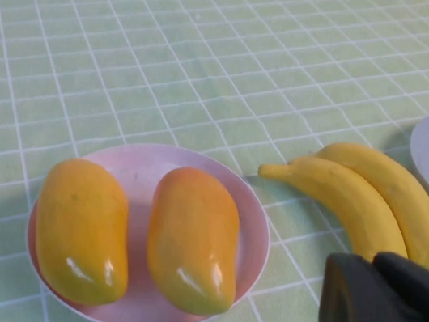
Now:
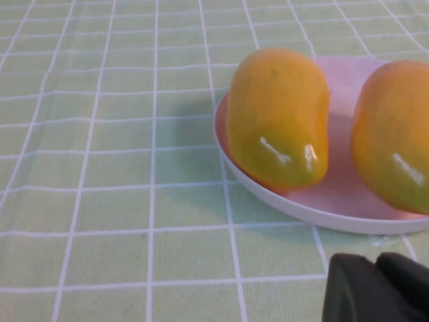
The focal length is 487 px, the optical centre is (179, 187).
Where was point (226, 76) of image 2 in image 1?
[39, 163]
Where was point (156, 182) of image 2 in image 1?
out of view
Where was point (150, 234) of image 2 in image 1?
out of view
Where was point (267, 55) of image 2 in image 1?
[69, 172]
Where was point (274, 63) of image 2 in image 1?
[75, 183]
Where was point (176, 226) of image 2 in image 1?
out of view
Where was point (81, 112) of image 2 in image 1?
out of view
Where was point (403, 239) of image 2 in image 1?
out of view
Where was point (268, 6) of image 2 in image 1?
[76, 71]
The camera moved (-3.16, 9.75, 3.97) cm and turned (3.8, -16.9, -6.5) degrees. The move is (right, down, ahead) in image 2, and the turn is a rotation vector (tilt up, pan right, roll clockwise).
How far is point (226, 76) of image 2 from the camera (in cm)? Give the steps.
Match in image 1: (39, 163)
Lens distortion: small
Corrected for the turn = (39, 163) rotated by (-3.8, 16.9, 6.5) degrees = (188, 189)
Parallax in y = 189 - 76 = 113 px
Pixels from centre = 189 - 187 = 2 px
Depth = (focal length × move down - pixels from centre × move ahead) / parallax = (487 × 9.75 - 2 × 3.97) / 113 = (4748.25 - 7.94) / 113 = 4740.31 / 113 = 41.9 cm
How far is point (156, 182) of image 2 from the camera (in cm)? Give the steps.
Match in image 1: out of view, so can't triangulate
Depth ≈ 32.4 cm
